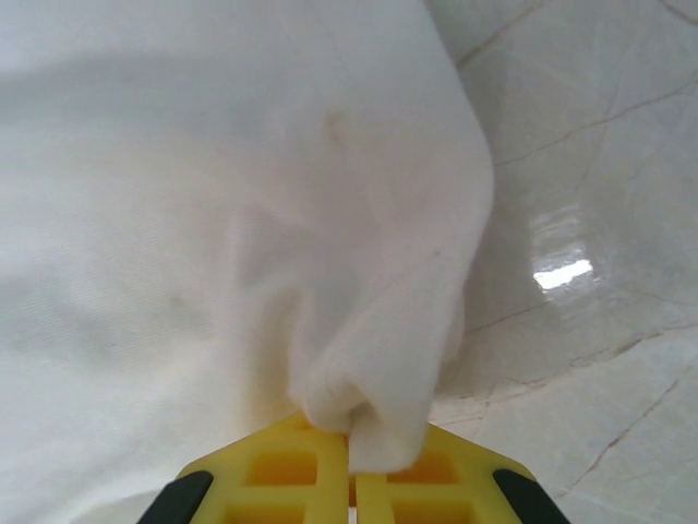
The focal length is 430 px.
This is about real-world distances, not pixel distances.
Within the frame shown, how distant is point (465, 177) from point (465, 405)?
0.052 m

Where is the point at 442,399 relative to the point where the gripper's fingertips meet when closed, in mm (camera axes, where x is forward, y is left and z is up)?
(4, -21, 4)

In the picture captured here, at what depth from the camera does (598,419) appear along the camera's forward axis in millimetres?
94

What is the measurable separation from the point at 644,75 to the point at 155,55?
0.081m

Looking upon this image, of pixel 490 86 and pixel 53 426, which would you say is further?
pixel 53 426

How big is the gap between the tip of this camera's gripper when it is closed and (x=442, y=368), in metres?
0.023

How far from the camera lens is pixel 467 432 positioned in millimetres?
100

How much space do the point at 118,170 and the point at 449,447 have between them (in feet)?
0.262

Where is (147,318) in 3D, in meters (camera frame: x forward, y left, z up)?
(0.096, 0.044, -0.012)

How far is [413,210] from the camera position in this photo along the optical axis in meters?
0.080

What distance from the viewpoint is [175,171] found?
83mm

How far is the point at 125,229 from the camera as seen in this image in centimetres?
8.9

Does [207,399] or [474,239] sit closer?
[474,239]

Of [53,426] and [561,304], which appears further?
[53,426]

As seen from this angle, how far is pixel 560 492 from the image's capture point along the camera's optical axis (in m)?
0.104

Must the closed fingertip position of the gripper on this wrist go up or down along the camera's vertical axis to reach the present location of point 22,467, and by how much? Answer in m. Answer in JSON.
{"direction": "down", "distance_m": 0.020}

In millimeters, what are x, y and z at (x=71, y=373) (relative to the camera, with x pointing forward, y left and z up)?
(103, 66, -27)

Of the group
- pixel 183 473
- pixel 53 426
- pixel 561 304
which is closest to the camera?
pixel 183 473

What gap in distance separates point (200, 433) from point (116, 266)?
4.5cm

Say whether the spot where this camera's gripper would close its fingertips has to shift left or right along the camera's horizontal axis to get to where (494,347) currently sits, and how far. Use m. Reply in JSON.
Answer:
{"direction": "right", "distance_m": 0.030}

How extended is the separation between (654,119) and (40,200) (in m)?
0.116

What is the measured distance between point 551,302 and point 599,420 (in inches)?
1.28

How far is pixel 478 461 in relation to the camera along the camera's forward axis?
0.065 metres

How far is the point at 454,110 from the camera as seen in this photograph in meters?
0.073

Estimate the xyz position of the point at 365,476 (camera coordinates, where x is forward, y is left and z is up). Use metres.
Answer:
(0.062, -0.003, -0.031)

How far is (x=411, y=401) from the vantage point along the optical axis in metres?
0.079

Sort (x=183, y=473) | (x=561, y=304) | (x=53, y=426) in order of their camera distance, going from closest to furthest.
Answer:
1. (x=183, y=473)
2. (x=561, y=304)
3. (x=53, y=426)
